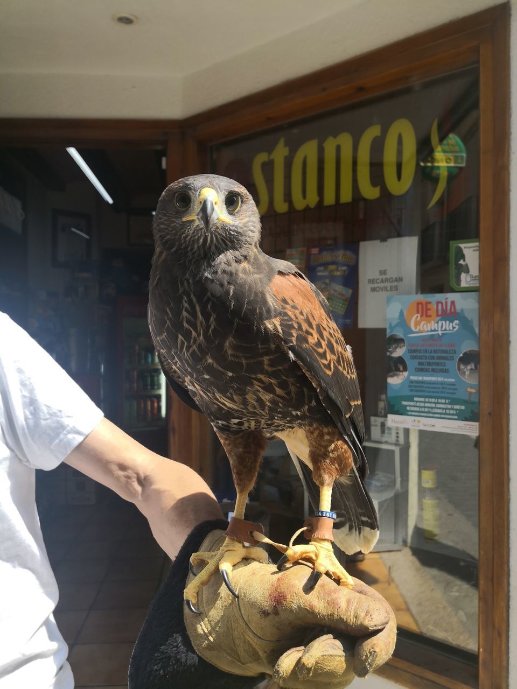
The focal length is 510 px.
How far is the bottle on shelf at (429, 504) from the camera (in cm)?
231.4
